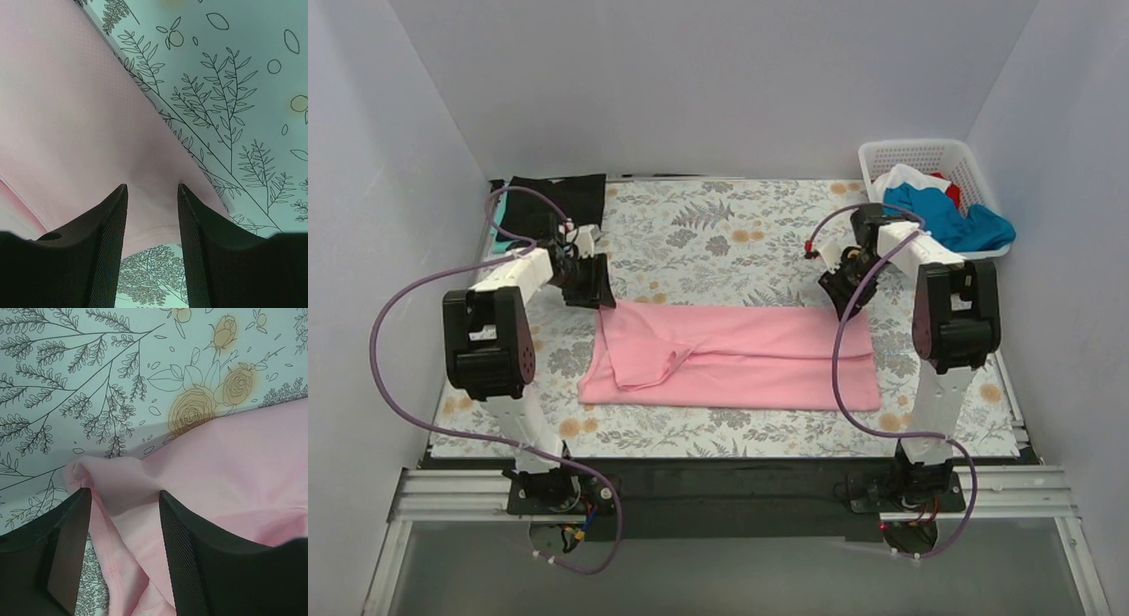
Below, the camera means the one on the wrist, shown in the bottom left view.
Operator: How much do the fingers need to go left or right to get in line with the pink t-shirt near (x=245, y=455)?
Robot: 95 mm right
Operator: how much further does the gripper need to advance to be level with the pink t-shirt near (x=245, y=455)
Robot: about 49 mm
